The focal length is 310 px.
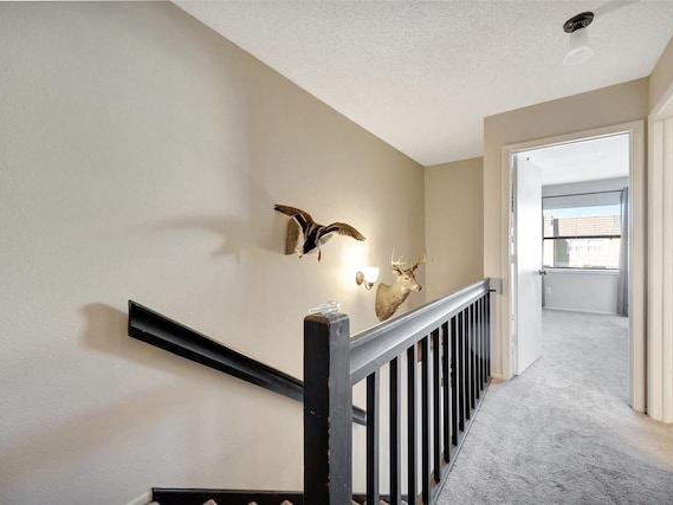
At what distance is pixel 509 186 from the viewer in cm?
266

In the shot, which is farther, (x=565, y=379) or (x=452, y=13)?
(x=565, y=379)

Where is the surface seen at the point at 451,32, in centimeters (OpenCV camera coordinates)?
(64, -123, 172)

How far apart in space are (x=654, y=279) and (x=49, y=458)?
3.38 metres

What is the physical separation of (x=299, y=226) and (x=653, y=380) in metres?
2.57

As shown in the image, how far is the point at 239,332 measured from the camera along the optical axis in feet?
6.11

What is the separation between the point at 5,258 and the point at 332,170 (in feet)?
6.73

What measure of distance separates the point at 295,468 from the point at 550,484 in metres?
1.57

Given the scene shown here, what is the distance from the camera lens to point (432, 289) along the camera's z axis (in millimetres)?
4183

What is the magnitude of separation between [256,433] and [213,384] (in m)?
0.50

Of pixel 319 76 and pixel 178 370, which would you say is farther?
pixel 319 76

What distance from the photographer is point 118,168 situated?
4.44 feet

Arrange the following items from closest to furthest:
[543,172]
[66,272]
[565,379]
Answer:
[66,272] → [565,379] → [543,172]

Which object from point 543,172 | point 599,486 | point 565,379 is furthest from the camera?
point 543,172

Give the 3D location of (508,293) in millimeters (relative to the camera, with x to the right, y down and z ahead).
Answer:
(1483, 359, 2662)

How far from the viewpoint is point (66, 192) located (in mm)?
1212

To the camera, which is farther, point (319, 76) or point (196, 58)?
point (319, 76)

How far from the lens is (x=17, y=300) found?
1.10m

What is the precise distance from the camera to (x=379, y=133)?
318cm

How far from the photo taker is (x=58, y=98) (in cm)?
119

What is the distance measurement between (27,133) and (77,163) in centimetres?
16

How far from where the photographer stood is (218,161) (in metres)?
1.75

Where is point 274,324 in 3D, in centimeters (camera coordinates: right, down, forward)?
(-42, 49, 209)
